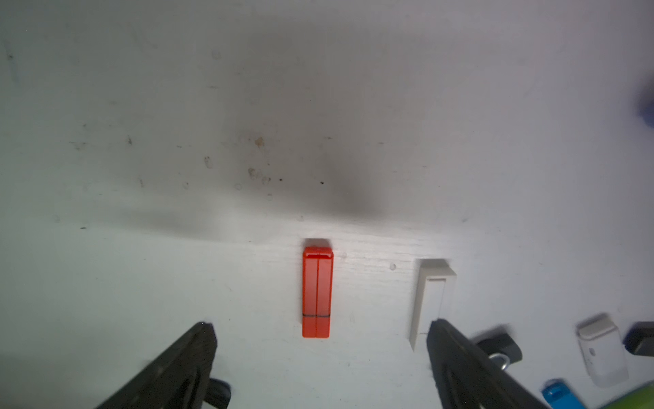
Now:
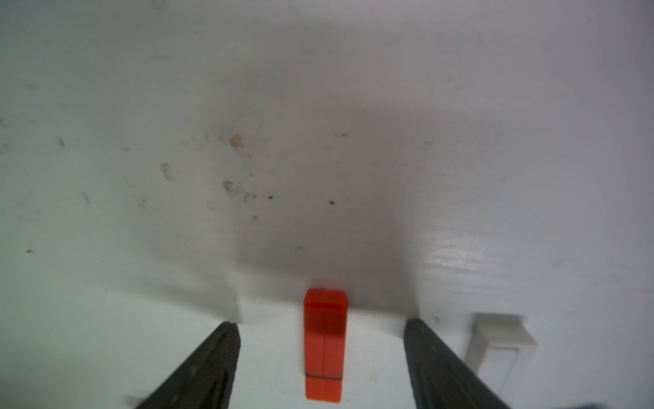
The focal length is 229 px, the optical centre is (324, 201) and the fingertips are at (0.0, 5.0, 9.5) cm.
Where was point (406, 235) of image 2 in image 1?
[372, 205]
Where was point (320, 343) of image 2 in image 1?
[314, 289]
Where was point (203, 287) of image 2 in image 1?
[226, 251]
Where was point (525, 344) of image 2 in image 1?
[449, 275]
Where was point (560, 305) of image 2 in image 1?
[469, 248]
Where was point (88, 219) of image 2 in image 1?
[140, 199]
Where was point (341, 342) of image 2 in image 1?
[329, 287]
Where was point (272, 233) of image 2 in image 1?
[281, 206]
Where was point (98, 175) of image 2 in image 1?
[155, 165]
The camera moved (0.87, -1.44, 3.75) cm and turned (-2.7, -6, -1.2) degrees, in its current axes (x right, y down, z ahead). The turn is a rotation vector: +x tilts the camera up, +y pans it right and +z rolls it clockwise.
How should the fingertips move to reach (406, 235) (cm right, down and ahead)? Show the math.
Same point in image 1: (372, 205)
Lens distortion: small
With the camera's turn undone = (372, 205) rotated by (2.7, 6, 1.2) degrees = (398, 195)
Parallax in y = 195 - 235 = -40 px
Pixels from centre = 195 - 201 = -6 px
Depth = (focal length * move down - pixels from centre * move ahead) / parallax = (229 * (-1.44) - (-6) * 3.75) / (-40) = (-329.76 - (-22.5)) / (-40) = -307.26 / (-40) = 7.7 cm
Right of the camera = (x - centre x) * depth / focal length = (406 - 324) * 7.7 / 229 = 2.8 cm
Down from the camera = (y - centre y) * depth / focal length = (235 - 201) * 7.7 / 229 = 1.1 cm
Offset = (right, down, depth) - fingertips = (2.8, 1.1, 7.7) - (0.0, 5.0, 9.5) = (2.8, -3.9, -1.8) cm
Between the fingers? no
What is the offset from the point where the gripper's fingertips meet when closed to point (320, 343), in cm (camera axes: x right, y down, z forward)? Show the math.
Same point in image 1: (314, 289)
Lens distortion: small
With the camera's turn undone = (314, 289) rotated by (2.7, 6, 1.2) degrees = (336, 277)
Parallax in y = 277 - 343 = -66 px
Pixels from centre = 277 - 201 = 76 px
Depth = (focal length * move down - pixels from centre * move ahead) / parallax = (229 * (-1.44) - 76 * 3.75) / (-66) = (-329.76 - 285) / (-66) = -614.76 / (-66) = 9.3 cm
Right of the camera ~ -0.2 cm
Down from the camera ~ 5.4 cm
Offset = (right, down, depth) - fingertips = (-0.2, 5.4, 9.3) - (0.0, 5.0, 9.5) = (-0.2, 0.4, -0.2) cm
Between the fingers? yes
